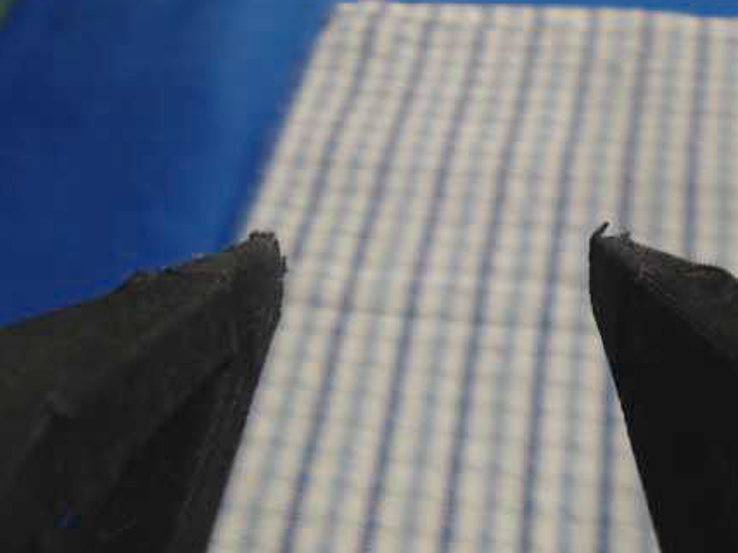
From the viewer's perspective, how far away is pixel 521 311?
432 mm

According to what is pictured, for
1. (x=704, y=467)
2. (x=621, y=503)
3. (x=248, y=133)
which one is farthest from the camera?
(x=248, y=133)

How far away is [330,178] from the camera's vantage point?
0.494 metres

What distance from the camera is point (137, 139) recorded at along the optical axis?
0.526 meters

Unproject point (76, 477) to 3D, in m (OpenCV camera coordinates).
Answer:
(-0.025, 0.017, 0.095)

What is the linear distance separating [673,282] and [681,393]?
0.015m

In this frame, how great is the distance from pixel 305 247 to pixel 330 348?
5.5 centimetres

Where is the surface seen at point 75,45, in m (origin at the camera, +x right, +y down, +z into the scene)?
(-0.154, -0.121, 0.578)

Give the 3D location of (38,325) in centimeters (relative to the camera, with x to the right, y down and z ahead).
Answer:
(-3.4, 0.5, 11.7)

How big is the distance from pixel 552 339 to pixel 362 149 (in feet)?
0.453

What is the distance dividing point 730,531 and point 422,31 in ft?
1.499

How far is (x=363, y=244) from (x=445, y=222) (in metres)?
0.036

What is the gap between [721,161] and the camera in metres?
0.474

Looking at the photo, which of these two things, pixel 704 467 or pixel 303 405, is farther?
pixel 303 405

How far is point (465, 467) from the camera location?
0.388 metres

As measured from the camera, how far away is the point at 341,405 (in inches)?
16.28

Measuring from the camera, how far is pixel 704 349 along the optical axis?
0.112m

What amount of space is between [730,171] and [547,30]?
0.421 ft

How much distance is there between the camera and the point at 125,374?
0.105m

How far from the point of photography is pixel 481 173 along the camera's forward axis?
0.486m

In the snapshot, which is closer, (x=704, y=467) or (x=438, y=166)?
(x=704, y=467)

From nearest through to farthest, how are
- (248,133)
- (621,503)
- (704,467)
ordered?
1. (704,467)
2. (621,503)
3. (248,133)
